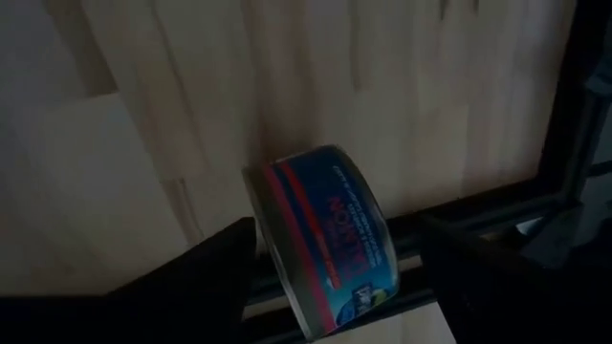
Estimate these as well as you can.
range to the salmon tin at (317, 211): 0.11 m.
